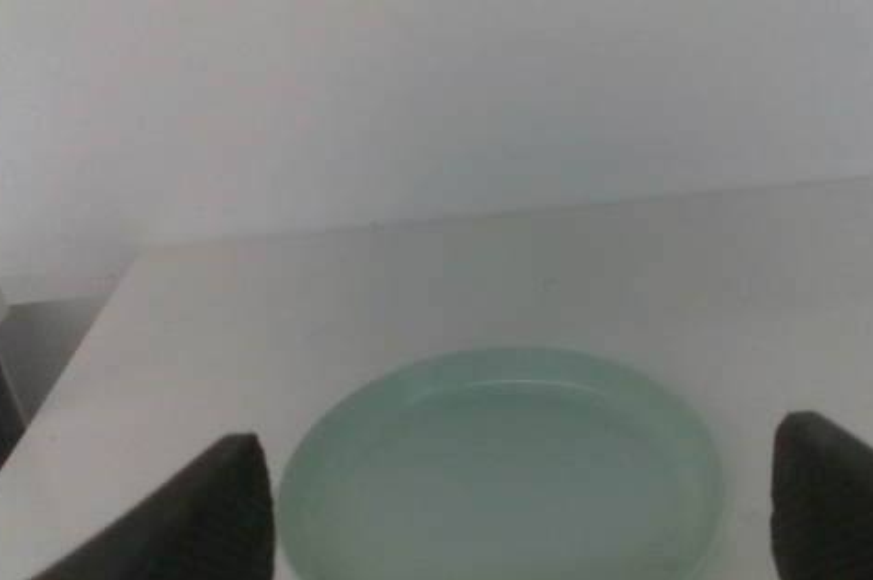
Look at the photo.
(1) Please say distance from gripper finger tip until the pale mint green bowl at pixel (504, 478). Report lengths in millimeters.
Solution: 263
